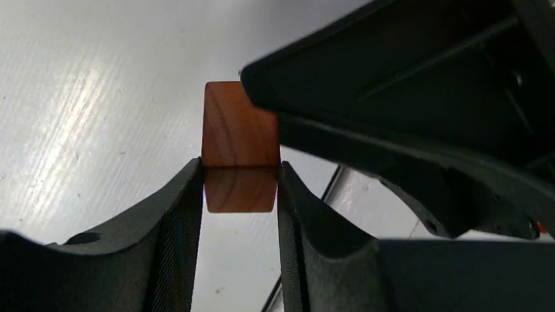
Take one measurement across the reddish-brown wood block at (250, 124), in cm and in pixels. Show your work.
Physical span ≈ 2.9 cm
Opposite edges: (203, 124), (277, 124)
Span in the image = 277 - 203 = 74 px
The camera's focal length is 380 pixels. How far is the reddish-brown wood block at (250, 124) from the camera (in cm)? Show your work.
Depth = focal length × physical span / span in the image = 380 × 2.9 / 74 = 14.9 cm
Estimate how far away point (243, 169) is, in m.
0.13
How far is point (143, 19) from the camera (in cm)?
28.1
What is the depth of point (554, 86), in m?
0.10
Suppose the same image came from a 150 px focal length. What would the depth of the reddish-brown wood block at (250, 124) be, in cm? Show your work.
Depth = focal length × physical span / span in the image = 150 × 2.9 / 74 = 5.9 cm
